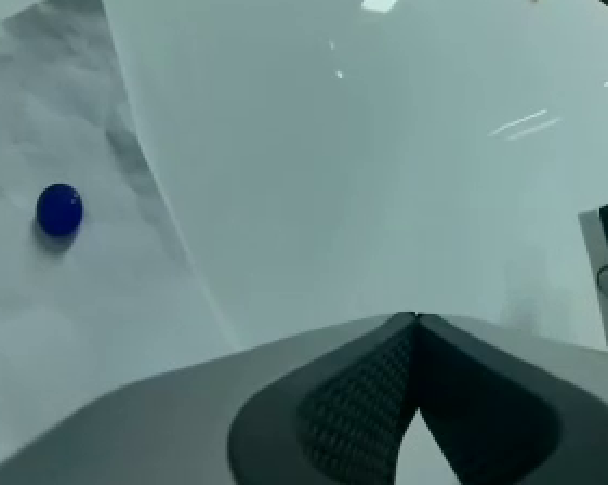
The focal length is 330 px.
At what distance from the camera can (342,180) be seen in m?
0.222

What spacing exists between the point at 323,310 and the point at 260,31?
19.7cm

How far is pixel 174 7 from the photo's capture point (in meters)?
0.196

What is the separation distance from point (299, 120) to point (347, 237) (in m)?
0.086

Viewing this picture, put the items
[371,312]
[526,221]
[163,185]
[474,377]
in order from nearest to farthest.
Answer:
[474,377] < [163,185] < [371,312] < [526,221]

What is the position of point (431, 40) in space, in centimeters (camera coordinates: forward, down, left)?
(23.2, -17.6, -10.3)

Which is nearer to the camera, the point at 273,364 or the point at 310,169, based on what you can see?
the point at 273,364

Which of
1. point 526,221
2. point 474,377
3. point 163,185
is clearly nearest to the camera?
point 474,377

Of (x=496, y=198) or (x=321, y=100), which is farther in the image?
(x=496, y=198)

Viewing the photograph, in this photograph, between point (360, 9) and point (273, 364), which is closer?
point (273, 364)

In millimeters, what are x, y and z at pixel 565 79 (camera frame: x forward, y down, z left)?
(267, -185, -302)

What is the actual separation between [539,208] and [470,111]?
12.0cm

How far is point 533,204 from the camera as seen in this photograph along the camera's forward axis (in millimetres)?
254

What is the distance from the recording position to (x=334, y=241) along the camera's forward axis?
8.72 inches

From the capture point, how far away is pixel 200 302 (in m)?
0.208

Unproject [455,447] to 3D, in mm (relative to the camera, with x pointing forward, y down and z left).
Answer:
(90, 66, -41)

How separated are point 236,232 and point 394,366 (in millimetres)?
138

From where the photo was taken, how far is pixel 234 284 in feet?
0.695

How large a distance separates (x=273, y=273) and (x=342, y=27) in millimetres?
188

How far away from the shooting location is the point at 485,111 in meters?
0.244

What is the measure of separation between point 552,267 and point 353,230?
0.681 feet

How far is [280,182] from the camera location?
0.704 ft

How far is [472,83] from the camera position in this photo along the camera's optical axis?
0.790 ft
